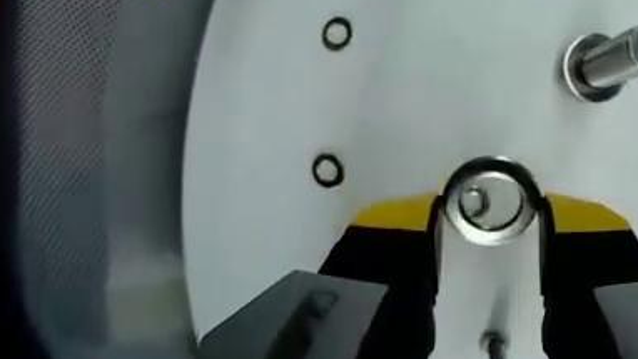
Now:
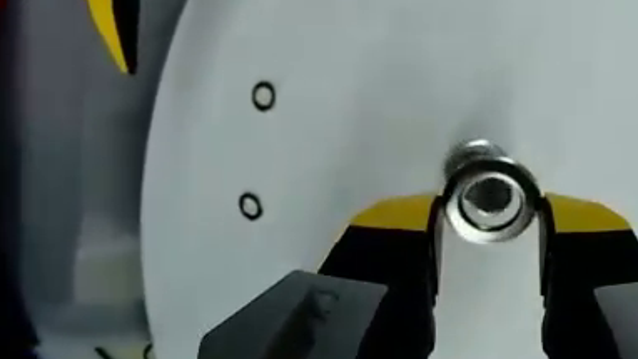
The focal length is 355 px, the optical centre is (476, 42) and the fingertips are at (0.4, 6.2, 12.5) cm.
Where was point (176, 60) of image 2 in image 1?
[218, 26]
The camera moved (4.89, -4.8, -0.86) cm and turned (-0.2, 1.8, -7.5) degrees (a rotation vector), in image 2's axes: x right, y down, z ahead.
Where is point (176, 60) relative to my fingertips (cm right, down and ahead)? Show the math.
Match in image 1: (218, 26)
Lens distortion: too large to triangulate
Estimated depth ≈ 19.2 cm
Right of the camera ≈ -22.2 cm
Down from the camera ≈ 1.3 cm
From the fingertips = (right, down, depth) - fingertips = (-22.2, 1.3, 19.2) - (0.4, 6.2, 12.5) = (-22.6, -4.9, 6.7) cm
Would the fingertips close on that exact spot? no
